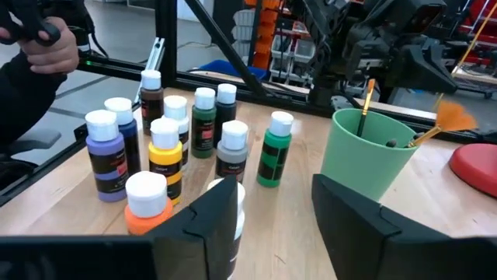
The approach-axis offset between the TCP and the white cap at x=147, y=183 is 56 millimetres.
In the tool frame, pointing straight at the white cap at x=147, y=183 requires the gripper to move down.
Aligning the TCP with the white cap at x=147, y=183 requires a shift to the left.
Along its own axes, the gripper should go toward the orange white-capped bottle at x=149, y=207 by 79 millimetres left and 46 millimetres down.
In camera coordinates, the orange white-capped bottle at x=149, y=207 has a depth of 170 millimetres.
